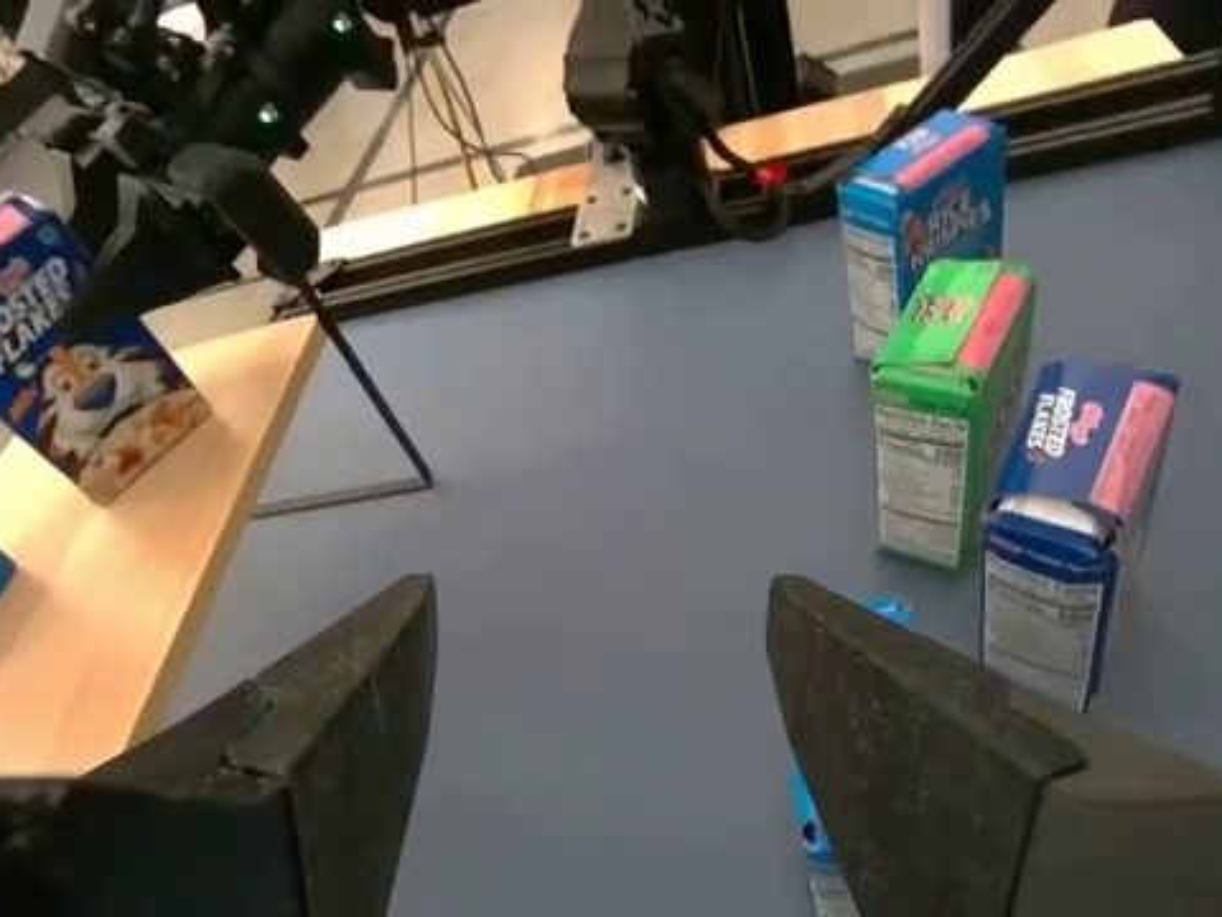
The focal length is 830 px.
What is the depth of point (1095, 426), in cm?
25.9
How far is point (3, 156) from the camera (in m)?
4.959
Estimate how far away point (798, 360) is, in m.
0.508
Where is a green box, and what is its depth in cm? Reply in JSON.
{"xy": [948, 365], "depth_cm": 30.1}
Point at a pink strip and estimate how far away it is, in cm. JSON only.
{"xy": [1141, 429], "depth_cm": 25.7}
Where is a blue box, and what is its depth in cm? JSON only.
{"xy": [95, 396], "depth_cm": 37.3}
